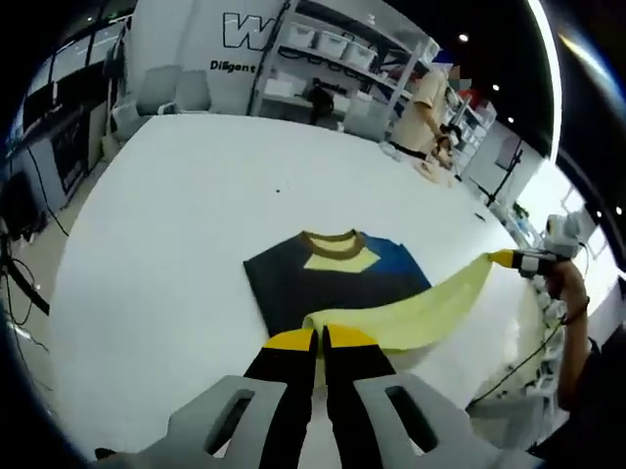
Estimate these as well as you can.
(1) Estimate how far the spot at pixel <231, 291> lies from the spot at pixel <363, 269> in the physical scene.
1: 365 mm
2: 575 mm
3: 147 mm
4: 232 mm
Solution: 4: 232 mm
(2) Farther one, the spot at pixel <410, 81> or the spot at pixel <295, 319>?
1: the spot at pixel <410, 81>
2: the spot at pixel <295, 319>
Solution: 1: the spot at pixel <410, 81>
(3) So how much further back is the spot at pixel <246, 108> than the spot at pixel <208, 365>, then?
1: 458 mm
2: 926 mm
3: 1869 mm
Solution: 3: 1869 mm
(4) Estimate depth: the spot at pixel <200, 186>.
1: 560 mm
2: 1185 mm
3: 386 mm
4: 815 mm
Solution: 3: 386 mm
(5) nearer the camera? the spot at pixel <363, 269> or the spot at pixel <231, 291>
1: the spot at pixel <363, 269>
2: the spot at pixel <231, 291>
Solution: 2: the spot at pixel <231, 291>
